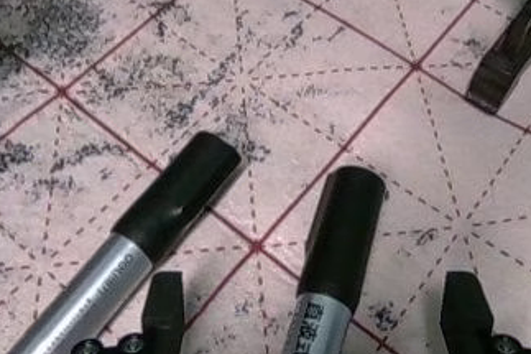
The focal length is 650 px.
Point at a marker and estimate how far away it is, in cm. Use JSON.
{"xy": [350, 198], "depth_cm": 20.7}
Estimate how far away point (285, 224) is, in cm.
22.2
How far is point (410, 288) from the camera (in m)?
0.21
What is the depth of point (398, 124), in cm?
24.7
